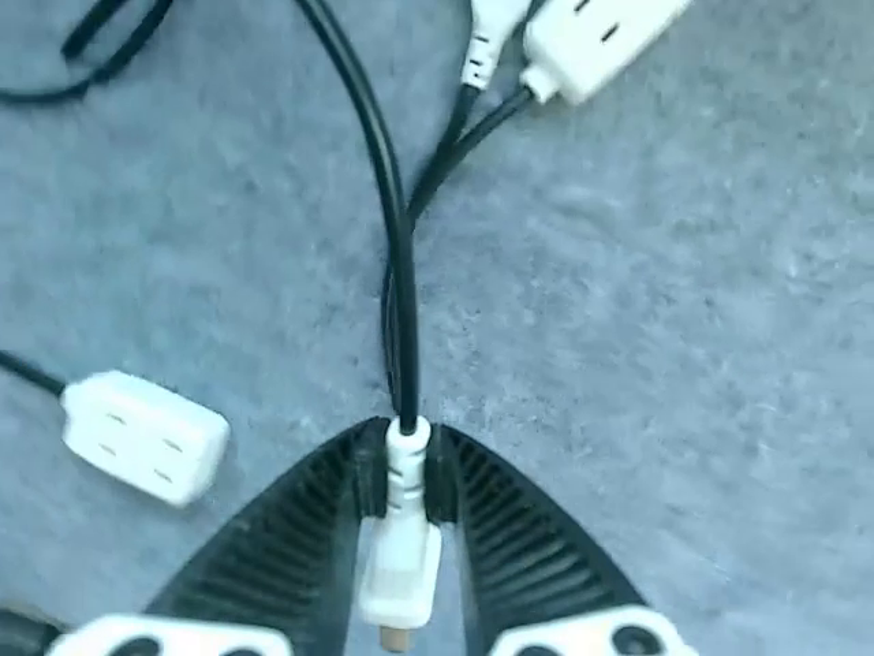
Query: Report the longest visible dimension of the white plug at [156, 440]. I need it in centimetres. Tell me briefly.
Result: Along its longest axis, the white plug at [156, 440] measures 5.9 cm.
